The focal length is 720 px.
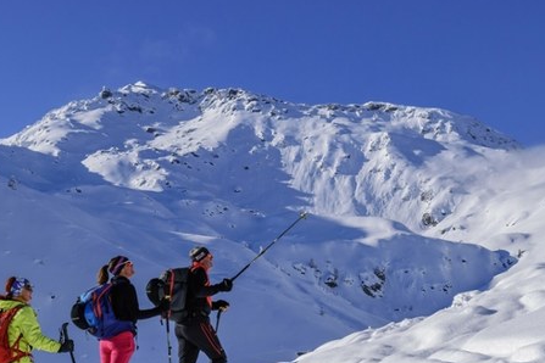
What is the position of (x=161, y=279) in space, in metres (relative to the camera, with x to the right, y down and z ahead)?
(-1.29, 1.16, 8.46)

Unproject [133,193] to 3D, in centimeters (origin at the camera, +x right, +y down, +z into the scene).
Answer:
(-802, 71, 4224)

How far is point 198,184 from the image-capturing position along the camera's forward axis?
2874 inches

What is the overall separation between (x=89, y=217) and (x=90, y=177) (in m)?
29.8

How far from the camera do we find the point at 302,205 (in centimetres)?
7656

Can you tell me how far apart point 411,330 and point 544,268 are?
9.97 ft

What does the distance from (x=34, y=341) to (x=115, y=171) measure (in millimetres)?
67309

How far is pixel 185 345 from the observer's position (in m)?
8.24

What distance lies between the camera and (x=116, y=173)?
71.9 metres

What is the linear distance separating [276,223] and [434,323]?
53.0 m

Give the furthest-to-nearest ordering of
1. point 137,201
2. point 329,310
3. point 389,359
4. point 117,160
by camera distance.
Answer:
point 117,160, point 137,201, point 329,310, point 389,359

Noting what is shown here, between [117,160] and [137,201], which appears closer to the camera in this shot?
[137,201]

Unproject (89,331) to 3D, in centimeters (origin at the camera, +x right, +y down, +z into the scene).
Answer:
(-199, 165, 791)

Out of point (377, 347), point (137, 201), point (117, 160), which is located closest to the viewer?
point (377, 347)

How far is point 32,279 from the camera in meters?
20.4

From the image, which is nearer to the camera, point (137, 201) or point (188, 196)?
point (137, 201)

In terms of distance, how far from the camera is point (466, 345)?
6082 mm

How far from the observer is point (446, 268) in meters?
51.8

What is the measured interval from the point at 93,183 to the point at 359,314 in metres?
30.3

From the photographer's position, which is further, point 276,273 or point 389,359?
point 276,273

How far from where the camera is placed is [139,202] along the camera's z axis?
129 ft

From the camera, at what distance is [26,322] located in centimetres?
677

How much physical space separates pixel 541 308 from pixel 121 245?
20.0 metres
